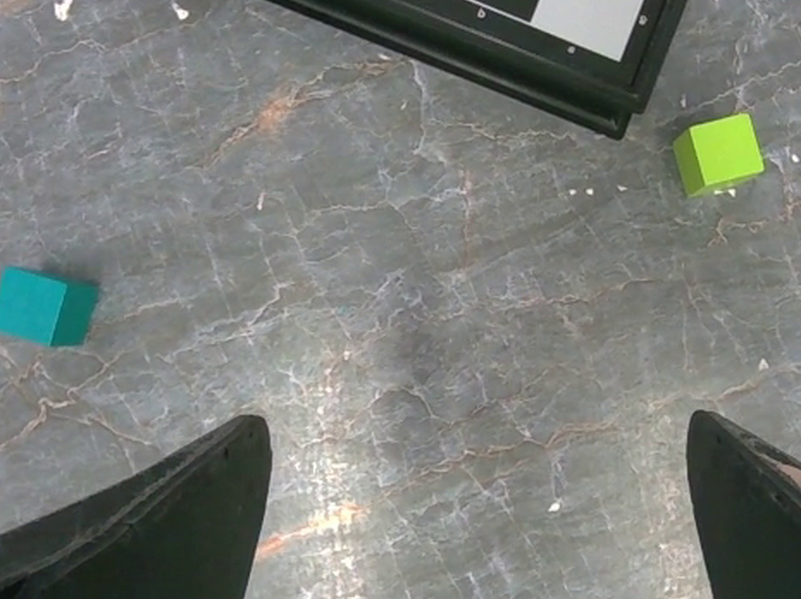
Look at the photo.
The camera is separated from the lime-green brick at (x=719, y=155) by 11.4 inches.
The real width of the lime-green brick at (x=719, y=155) is roughly 1.2 inches.
The chessboard has a depth from the camera of 10.8 inches.
